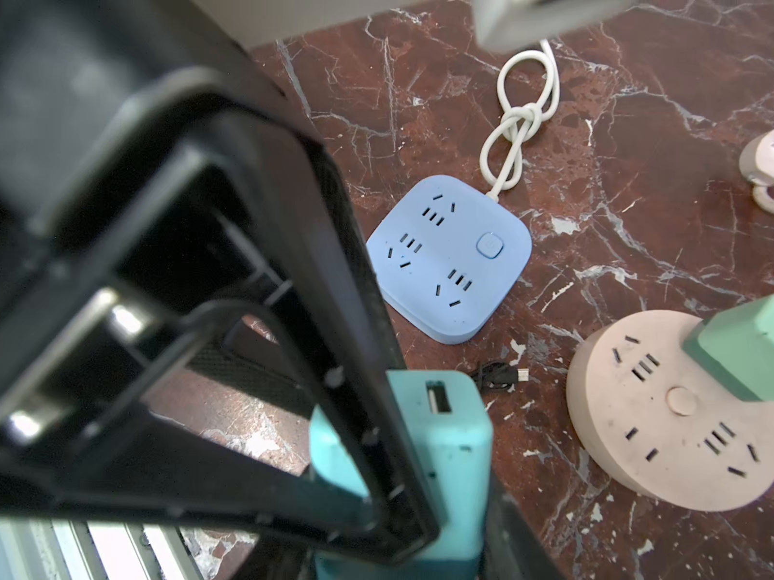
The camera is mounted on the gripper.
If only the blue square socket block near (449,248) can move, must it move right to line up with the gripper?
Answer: no
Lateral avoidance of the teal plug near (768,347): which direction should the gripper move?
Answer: left
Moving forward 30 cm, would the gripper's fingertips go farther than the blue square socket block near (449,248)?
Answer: yes
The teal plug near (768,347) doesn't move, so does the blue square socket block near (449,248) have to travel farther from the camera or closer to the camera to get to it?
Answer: closer
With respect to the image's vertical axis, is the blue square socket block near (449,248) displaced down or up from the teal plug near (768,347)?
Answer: up
